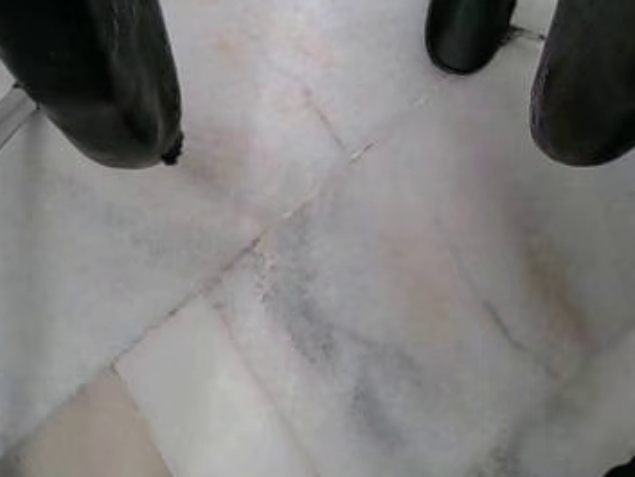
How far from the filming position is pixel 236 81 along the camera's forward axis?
2.168 feet

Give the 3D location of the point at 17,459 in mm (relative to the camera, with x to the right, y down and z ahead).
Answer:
(-290, 213, 709)

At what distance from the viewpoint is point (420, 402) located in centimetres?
66.1

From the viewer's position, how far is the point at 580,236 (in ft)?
2.08

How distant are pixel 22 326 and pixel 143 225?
6.09 inches

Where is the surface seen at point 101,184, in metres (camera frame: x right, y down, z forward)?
(-0.203, -0.051, 0.681)

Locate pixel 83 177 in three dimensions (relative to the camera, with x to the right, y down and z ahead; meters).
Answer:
(-0.220, -0.058, 0.683)

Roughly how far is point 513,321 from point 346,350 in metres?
0.15

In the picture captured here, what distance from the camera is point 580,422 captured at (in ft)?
2.12

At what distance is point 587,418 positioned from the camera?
64.5 cm

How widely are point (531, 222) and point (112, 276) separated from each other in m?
0.39

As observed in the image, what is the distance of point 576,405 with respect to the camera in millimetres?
645

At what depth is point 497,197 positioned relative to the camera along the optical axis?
641 millimetres

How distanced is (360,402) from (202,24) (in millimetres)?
377

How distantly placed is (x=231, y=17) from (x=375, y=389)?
1.202 feet

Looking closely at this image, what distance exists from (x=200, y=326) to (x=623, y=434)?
395mm

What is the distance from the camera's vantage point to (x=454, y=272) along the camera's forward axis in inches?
25.59

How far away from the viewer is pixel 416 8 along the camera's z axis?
639 millimetres
